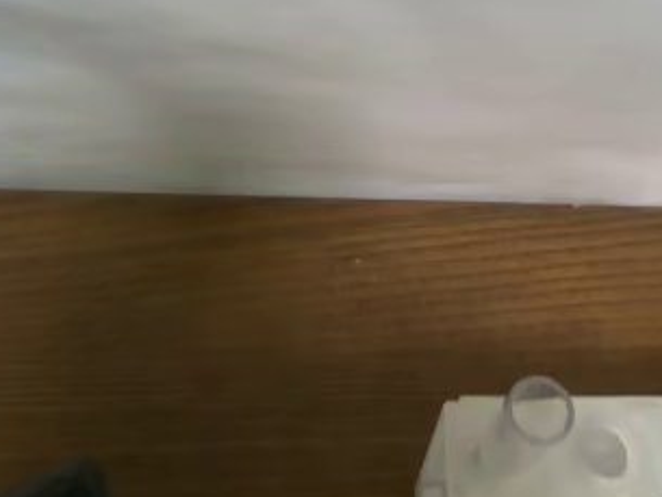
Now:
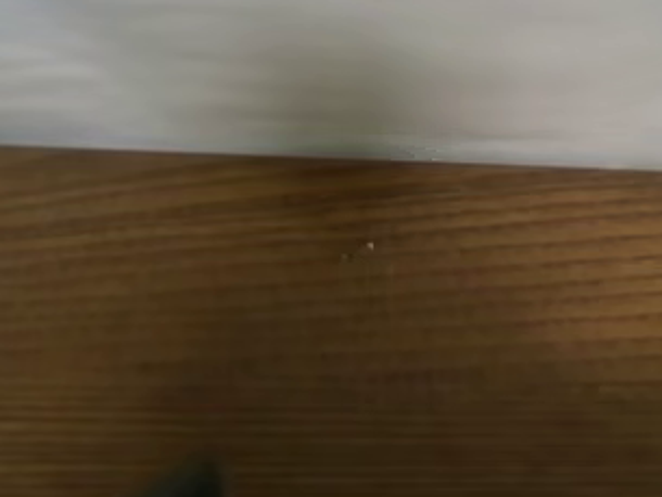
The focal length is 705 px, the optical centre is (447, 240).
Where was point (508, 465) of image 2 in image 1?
hidden
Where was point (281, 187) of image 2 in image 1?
[285, 220]
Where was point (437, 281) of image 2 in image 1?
[406, 286]
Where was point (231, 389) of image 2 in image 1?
[260, 367]
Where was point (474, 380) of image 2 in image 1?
[436, 355]
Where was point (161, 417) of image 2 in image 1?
[211, 388]
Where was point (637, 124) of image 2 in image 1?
[545, 171]
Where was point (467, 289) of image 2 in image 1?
[428, 291]
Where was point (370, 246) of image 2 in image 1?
[355, 262]
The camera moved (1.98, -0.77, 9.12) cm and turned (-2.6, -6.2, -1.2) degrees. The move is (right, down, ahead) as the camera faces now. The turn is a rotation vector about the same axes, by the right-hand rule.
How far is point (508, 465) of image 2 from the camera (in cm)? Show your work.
Match in image 1: hidden, so can't triangulate
Estimated depth ≈ 21.0 cm
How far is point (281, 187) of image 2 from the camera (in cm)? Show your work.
Match in image 1: (285, 220)
Lens distortion: small
Corrected for the turn = (285, 220) rotated by (2.6, 6.2, 1.2) degrees = (364, 186)
Shift in x = 364 - 281 = 83 px
Pixels from centre = 364 - 447 = -83 px
Depth = (focal length * move right - pixels from centre * move ahead) / shift = (705 * 1.98 - (-83) * 9.12) / 83 = (1395.9 - (-756.96)) / 83 = 2152.86 / 83 = 25.9 cm
